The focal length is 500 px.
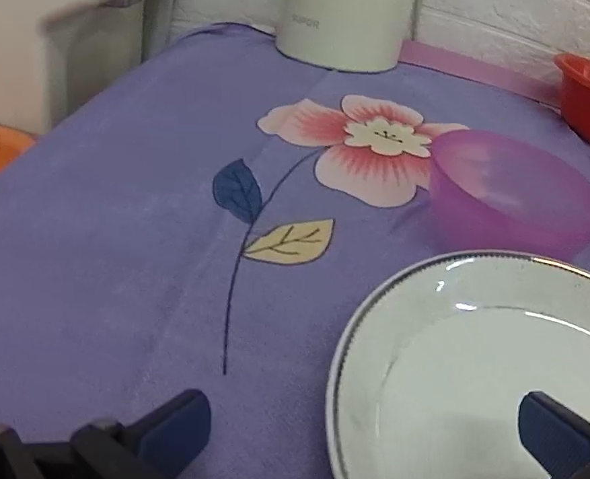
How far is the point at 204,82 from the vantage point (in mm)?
392

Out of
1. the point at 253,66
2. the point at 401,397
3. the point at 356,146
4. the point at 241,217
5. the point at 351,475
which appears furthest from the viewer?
the point at 253,66

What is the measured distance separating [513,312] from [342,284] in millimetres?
77

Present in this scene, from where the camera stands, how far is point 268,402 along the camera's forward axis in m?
0.171

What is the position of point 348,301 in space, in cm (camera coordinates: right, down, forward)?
(2.3, 2.7, 21.6)

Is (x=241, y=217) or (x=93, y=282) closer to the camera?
(x=93, y=282)

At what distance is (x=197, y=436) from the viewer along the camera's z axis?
0.422 ft

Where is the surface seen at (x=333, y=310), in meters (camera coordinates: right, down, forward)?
(0.016, 0.030, 0.211)

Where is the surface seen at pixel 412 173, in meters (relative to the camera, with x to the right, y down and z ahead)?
(0.074, -0.043, 0.313)

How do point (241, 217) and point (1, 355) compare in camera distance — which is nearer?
point (1, 355)

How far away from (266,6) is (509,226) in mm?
480

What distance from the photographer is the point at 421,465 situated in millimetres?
146

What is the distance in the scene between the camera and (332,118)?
36.2cm

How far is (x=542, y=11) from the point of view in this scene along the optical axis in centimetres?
50.2

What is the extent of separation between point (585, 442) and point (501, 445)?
0.225ft

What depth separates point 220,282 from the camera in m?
0.216

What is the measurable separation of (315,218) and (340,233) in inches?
0.65

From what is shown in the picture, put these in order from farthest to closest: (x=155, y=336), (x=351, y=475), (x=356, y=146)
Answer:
1. (x=356, y=146)
2. (x=155, y=336)
3. (x=351, y=475)

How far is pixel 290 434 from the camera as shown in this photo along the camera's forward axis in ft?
0.529

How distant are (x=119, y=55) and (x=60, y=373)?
502 millimetres

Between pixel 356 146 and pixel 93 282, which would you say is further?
pixel 356 146

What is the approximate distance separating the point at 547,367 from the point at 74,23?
505 millimetres

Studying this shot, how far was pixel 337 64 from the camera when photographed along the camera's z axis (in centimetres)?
46.4
